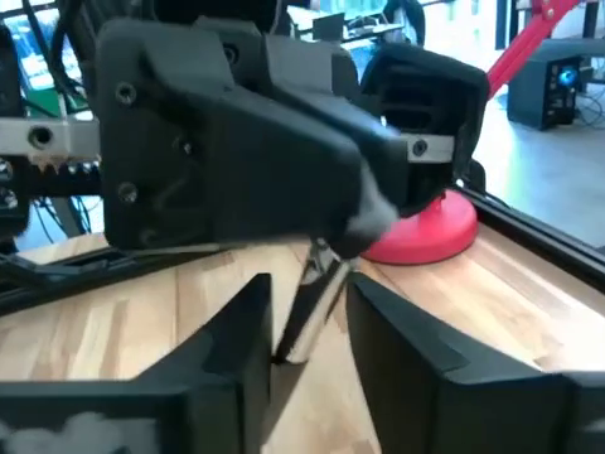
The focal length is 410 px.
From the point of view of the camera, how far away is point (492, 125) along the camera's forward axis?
3.336 meters

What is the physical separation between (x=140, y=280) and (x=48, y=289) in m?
0.107

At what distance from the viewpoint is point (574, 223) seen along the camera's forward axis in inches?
76.47

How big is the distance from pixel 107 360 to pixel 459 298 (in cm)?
32.2

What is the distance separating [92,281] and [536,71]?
3337 millimetres

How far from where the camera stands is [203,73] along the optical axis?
0.302 feet

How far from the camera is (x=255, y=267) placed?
46.6cm

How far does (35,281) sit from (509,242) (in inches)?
20.65

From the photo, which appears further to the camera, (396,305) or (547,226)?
(547,226)

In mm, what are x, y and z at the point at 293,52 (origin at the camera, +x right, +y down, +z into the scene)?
(-3, -47, 110)

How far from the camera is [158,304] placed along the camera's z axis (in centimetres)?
43.3

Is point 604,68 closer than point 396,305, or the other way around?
point 396,305

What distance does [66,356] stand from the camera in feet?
1.248

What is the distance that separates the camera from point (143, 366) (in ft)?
1.158

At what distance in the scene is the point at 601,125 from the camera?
2919mm

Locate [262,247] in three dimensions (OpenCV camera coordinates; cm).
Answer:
(-5.0, 2.5, 50.5)

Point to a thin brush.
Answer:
(310,296)

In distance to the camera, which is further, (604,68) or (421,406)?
(604,68)
